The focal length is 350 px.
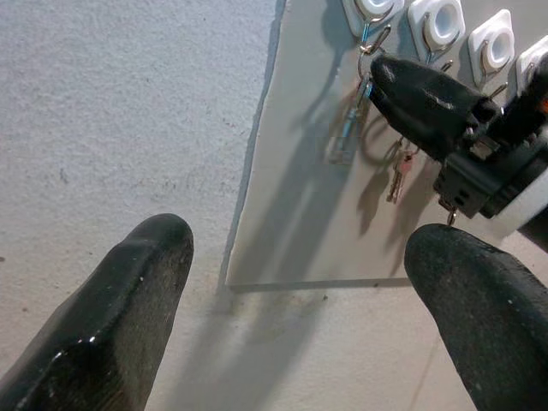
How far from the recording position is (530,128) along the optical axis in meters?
0.166

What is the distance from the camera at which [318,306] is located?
29.5 centimetres

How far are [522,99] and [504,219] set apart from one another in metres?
0.060

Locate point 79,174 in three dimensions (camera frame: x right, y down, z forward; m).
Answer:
(-0.107, -0.018, 0.184)

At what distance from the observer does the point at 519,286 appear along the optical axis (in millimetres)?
67

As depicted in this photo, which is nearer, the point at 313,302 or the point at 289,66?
the point at 289,66

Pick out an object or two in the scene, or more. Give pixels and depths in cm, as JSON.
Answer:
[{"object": "keys", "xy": [342, 137], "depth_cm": 24.1}, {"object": "paler panel", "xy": [282, 223], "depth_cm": 24.7}]

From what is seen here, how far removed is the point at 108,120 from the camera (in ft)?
0.592

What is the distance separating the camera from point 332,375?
1.107ft

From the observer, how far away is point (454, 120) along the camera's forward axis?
0.187m

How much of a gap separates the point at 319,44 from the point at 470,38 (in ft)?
0.404

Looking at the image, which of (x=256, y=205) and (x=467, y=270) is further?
(x=256, y=205)

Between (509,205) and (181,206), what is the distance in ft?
0.594

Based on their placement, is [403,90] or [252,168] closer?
[403,90]

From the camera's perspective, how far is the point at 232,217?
9.06 inches

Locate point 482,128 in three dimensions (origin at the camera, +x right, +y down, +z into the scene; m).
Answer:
(0.107, -0.042, 0.181)

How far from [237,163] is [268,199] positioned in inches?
1.30

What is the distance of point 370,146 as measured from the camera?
0.830 feet
